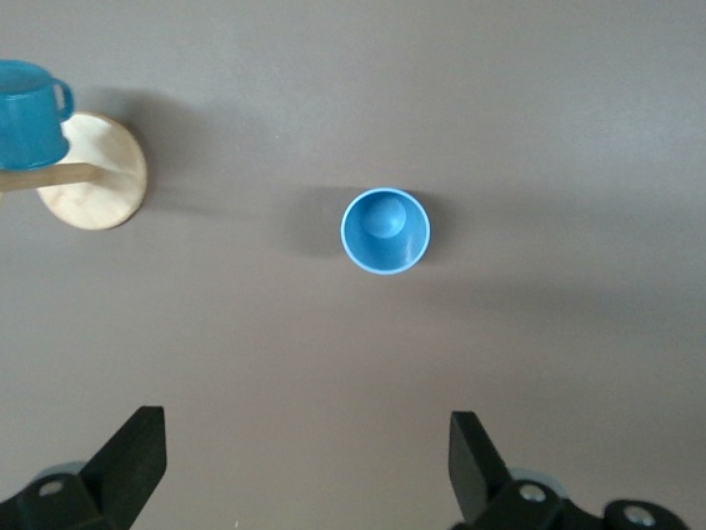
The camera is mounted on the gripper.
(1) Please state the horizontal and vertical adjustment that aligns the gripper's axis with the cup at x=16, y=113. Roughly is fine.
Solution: left: 25 cm and up: 16 cm
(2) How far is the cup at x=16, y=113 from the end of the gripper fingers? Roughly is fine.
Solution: 38 cm
